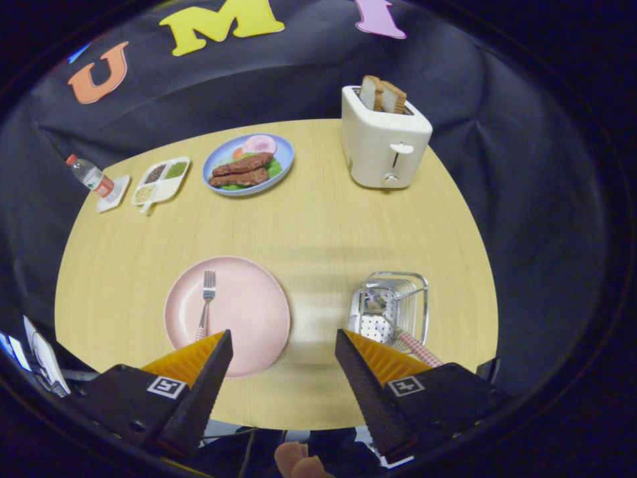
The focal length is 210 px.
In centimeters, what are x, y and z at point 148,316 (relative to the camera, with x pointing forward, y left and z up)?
(26.7, 29.8, -16.1)

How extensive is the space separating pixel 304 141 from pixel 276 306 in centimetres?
42.8

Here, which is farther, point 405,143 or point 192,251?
point 192,251

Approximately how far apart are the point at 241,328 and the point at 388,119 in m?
0.411

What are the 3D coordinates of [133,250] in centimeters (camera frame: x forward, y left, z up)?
(32.8, 39.3, -2.7)

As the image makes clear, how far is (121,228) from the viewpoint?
1.154 ft

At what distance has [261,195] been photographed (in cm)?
39.1

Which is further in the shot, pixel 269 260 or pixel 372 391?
pixel 269 260

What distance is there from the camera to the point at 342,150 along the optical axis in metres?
0.453

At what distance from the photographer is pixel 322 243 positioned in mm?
345

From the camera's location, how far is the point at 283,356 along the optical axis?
0.254m

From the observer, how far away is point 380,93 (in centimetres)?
26.7

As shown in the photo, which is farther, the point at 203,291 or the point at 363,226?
the point at 363,226

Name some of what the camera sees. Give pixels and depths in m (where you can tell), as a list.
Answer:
- white toaster (383, 143): 0.283 m
- white divided dish (162, 180): 0.398 m
- pink plate (251, 313): 0.280 m
- fork (207, 301): 0.285 m
- spoon (399, 332)
- small bottle (88, 176)

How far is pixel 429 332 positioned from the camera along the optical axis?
10.49 inches

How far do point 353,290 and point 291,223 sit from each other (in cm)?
16.3

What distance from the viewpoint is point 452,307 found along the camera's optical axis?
0.285 m

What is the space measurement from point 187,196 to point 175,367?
428 mm
